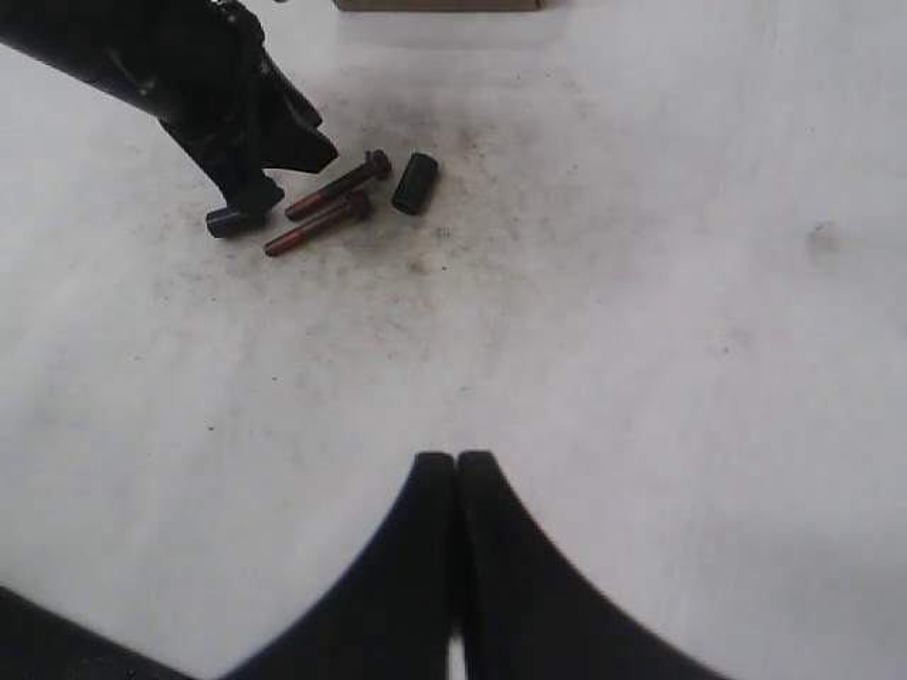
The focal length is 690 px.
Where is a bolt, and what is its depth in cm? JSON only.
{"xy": [376, 169], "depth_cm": 42.8}
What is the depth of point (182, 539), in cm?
39.8
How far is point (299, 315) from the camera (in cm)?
42.4
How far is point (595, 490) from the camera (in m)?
0.34
